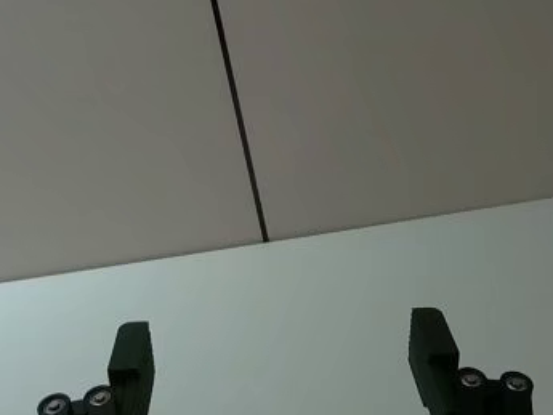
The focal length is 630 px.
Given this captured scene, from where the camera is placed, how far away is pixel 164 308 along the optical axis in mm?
461

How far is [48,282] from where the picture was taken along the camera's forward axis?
0.509 m

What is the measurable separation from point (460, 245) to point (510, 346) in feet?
0.341

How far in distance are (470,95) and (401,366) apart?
0.657ft

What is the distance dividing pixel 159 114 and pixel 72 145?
71mm

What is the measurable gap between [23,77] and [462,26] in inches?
12.18

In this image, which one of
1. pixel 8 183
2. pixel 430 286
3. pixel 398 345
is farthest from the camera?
pixel 8 183

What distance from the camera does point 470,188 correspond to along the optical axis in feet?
1.642

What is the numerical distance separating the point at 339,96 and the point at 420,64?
0.062 meters

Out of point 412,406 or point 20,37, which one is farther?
point 20,37

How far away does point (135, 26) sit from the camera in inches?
16.55

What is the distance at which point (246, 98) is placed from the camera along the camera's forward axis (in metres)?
0.452

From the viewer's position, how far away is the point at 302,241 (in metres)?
0.498

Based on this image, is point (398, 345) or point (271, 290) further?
point (271, 290)

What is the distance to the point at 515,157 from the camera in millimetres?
487

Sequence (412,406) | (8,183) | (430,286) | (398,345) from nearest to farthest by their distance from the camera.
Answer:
(412,406)
(398,345)
(430,286)
(8,183)

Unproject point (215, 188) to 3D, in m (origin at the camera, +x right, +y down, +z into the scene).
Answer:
(-0.047, -0.016, 0.492)

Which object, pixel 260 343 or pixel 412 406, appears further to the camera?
pixel 260 343

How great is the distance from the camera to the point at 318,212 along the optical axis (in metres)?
0.508

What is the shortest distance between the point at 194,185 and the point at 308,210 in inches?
3.64

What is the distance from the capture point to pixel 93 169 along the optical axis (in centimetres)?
47.9

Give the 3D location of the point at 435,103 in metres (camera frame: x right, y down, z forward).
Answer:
(0.116, -0.077, 0.458)

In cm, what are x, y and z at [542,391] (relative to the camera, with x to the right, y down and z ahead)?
(14.0, 9.6, 34.3)
